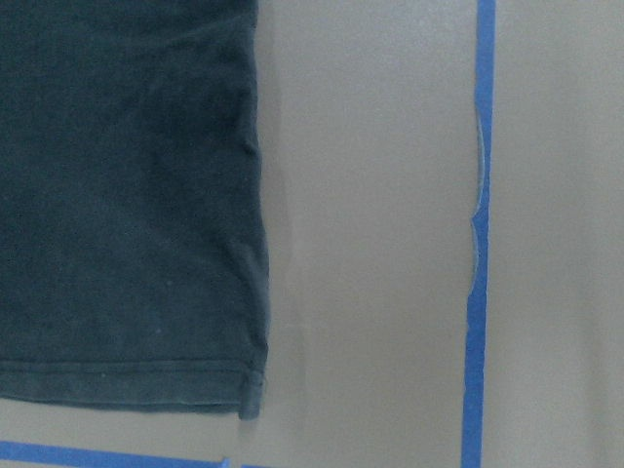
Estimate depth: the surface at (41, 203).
25 cm.
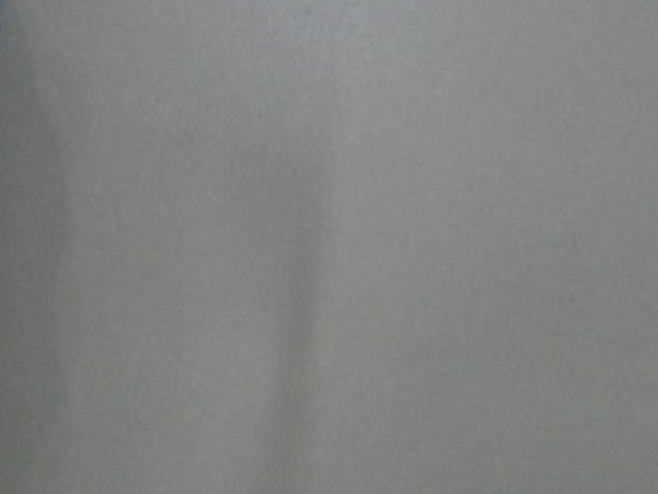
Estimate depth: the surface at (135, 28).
23 cm.
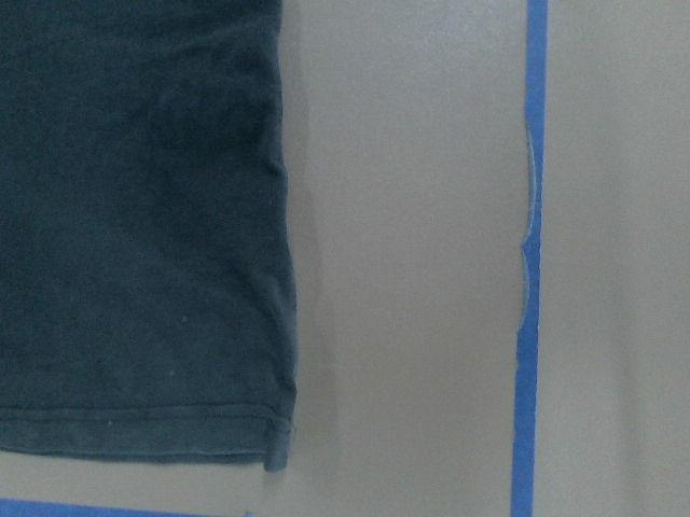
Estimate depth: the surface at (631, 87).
24 cm.
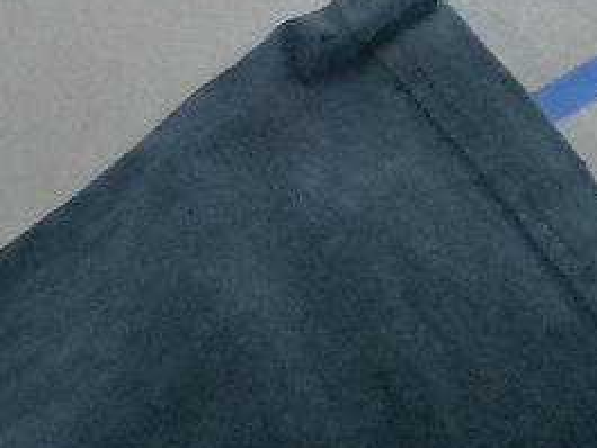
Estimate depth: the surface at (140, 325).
27 cm.
